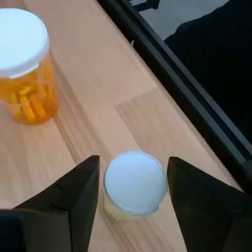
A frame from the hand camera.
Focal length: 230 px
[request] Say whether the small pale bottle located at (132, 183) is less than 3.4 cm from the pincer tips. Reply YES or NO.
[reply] YES
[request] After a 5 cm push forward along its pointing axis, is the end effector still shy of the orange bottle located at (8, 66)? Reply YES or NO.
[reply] NO
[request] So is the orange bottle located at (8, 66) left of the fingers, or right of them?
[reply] Left for the orange bottle located at (8, 66).
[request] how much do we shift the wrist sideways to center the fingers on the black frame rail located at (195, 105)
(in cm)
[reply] Estimate: 5.6 cm to the right.
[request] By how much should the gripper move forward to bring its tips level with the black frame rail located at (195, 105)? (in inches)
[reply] 3.3 in along the approach axis.
